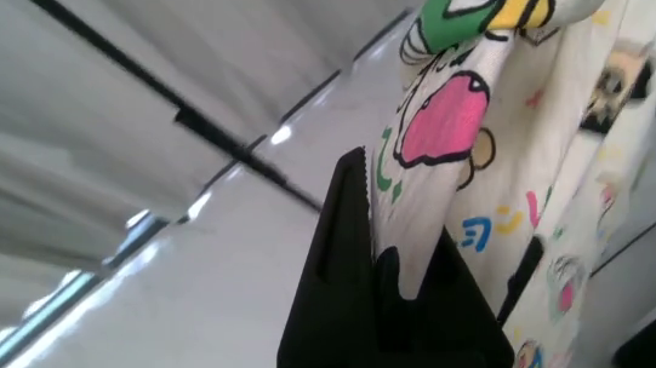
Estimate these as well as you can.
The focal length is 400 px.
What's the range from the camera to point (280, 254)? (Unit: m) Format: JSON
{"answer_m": 1.391}

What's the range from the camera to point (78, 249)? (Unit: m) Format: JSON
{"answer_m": 1.605}

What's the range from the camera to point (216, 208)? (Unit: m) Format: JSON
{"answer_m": 1.663}

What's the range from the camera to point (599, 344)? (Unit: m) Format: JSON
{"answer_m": 0.648}

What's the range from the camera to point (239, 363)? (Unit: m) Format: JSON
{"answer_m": 1.290}

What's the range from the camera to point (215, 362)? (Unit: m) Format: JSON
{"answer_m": 1.341}

